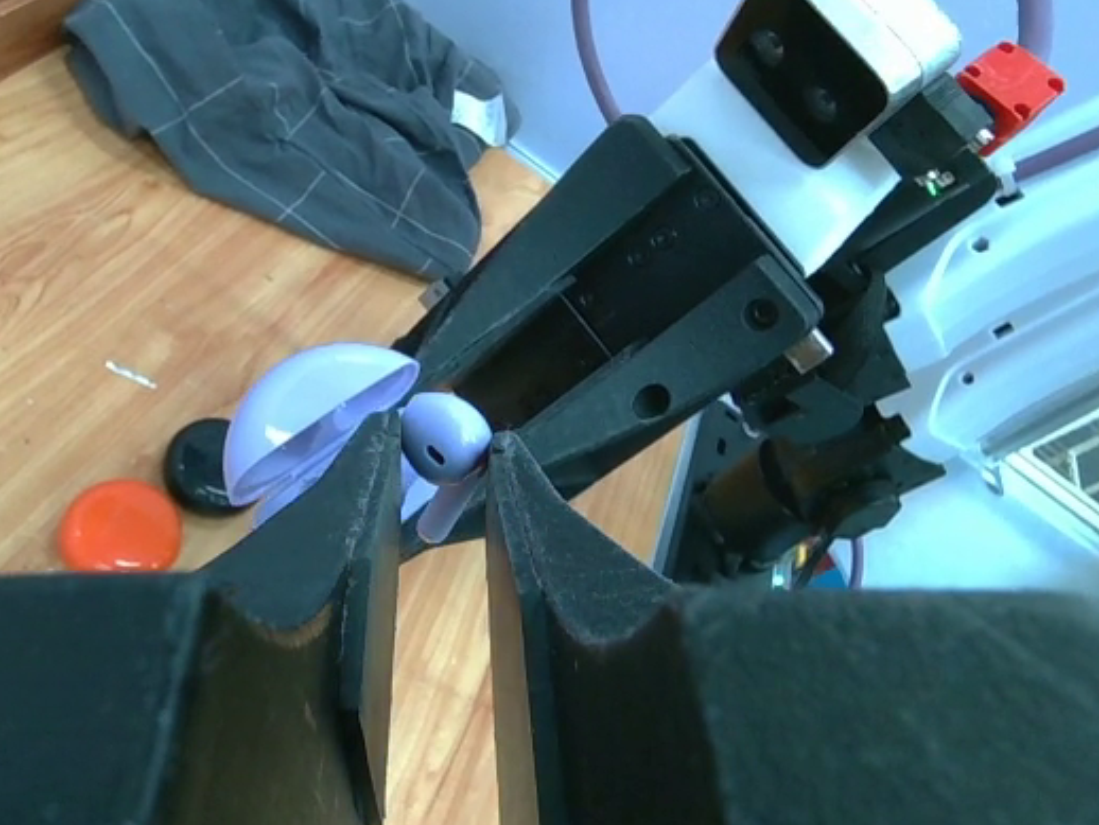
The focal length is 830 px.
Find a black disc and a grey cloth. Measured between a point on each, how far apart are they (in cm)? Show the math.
Black disc: pixel (192, 469), depth ~ 37.3 cm
Grey cloth: pixel (253, 47), depth ~ 51.3 cm
Gap in the image plane ~ 24.0 cm
Depth gap = 51.3 - 37.3 = 14.0 cm
Total distance = sqrt(gap in the image plane**2 + depth gap**2) = sqrt(24.0**2 + 14.0**2) = 27.8 cm
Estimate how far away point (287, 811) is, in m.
0.056
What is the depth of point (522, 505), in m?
0.103
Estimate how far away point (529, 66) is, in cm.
73.5
